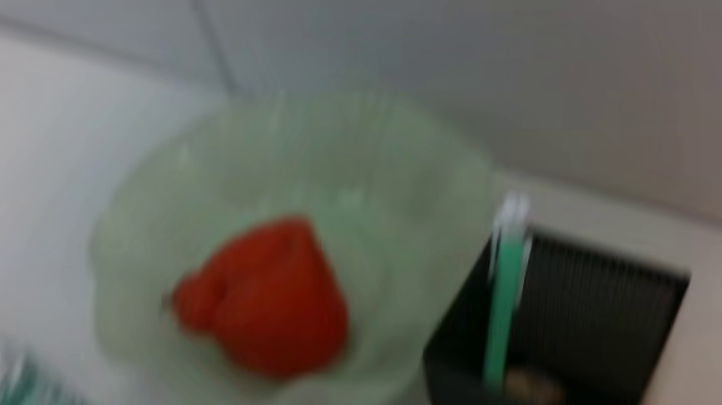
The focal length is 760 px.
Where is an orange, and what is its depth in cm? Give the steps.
Location: (265, 299)
Endpoints: (230, 241), (291, 377)
Size in pixels = sqrt((291 - 230)^2 + (377 - 241)^2) = 149 px
True size: about 7.5 cm
Distance = focal length * true size / size in pixels = 760 * 7.5 / 149 = 38.3 cm
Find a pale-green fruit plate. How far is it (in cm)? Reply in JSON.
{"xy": [297, 156], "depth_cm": 45.4}
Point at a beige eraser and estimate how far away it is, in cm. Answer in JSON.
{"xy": [534, 389], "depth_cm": 35.5}
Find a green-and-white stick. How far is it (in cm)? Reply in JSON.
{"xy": [503, 293], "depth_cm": 29.4}
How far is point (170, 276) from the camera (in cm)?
40.3
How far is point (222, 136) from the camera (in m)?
0.45
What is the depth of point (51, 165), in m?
0.53
